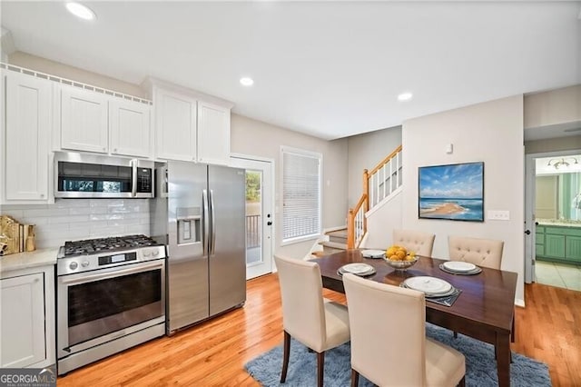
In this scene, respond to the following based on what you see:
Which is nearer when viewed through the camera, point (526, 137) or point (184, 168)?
point (184, 168)

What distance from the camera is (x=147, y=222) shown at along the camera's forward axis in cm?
303

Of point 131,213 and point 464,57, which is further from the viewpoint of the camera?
point 131,213

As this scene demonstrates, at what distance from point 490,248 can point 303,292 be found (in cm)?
194

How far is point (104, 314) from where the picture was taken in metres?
2.22

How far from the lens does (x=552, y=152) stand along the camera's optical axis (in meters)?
3.91

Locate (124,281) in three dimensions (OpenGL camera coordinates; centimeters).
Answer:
(-150, -79, -232)

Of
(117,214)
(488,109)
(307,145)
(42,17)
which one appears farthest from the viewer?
(307,145)

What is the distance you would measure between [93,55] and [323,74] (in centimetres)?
218

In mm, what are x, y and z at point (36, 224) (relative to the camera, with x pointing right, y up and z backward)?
(-2330, -288, -2357)

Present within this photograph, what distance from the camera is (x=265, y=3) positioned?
1706 millimetres

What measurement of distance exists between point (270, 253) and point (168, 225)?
2221 mm

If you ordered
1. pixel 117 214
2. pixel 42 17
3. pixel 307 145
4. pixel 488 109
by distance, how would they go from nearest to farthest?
1. pixel 42 17
2. pixel 117 214
3. pixel 488 109
4. pixel 307 145

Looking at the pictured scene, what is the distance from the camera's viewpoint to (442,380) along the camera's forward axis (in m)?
1.31

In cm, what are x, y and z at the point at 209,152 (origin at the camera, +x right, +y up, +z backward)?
(-104, 53, -329)

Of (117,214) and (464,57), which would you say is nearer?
(464,57)

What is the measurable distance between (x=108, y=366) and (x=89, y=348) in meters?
0.22

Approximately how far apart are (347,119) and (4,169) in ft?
13.0

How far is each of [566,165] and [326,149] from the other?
490 centimetres

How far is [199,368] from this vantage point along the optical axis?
6.99 feet

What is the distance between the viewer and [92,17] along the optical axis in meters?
1.84

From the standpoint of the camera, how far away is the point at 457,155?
365cm

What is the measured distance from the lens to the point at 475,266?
7.30 feet
